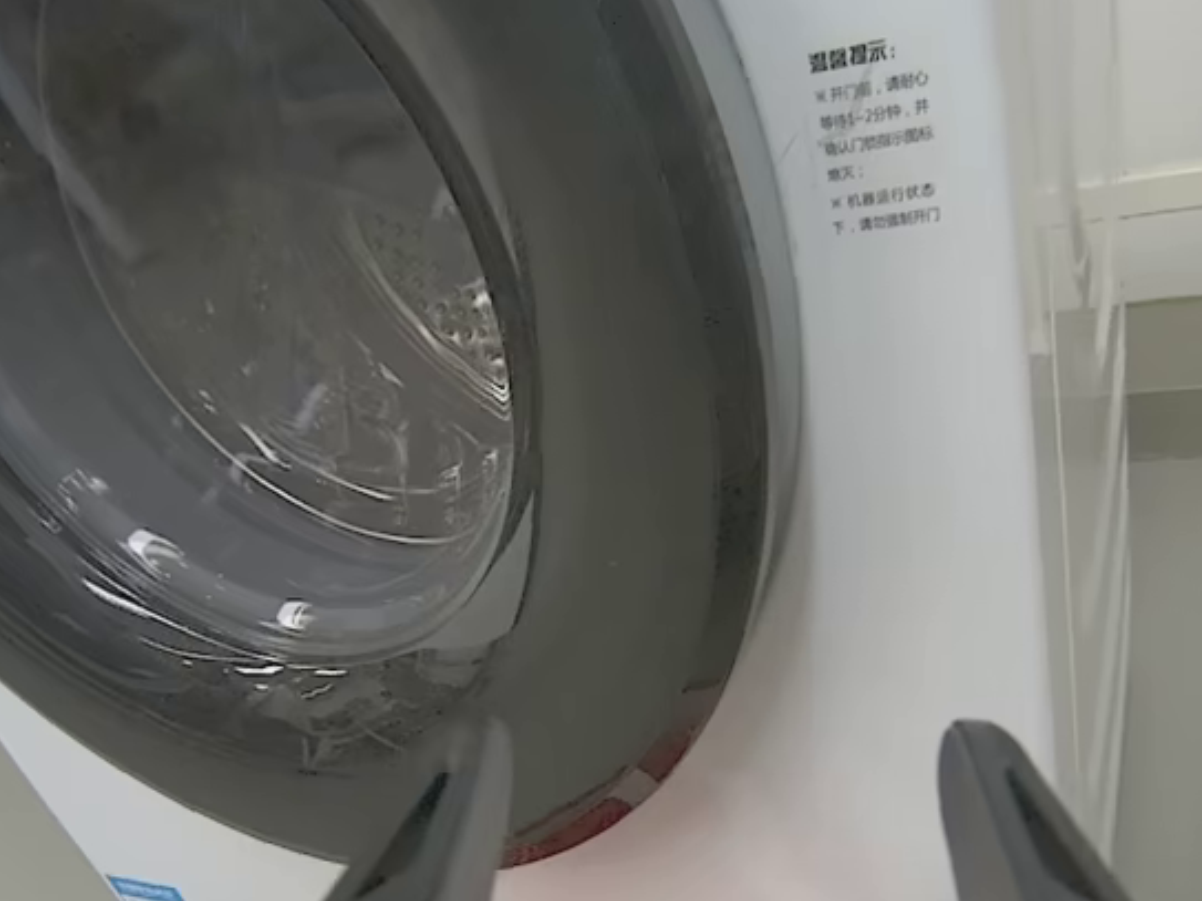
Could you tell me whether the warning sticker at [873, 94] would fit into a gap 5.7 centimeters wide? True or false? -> true
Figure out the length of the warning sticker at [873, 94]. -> around 1.9 inches
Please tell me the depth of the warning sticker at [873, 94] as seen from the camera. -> 11.0 inches or so.
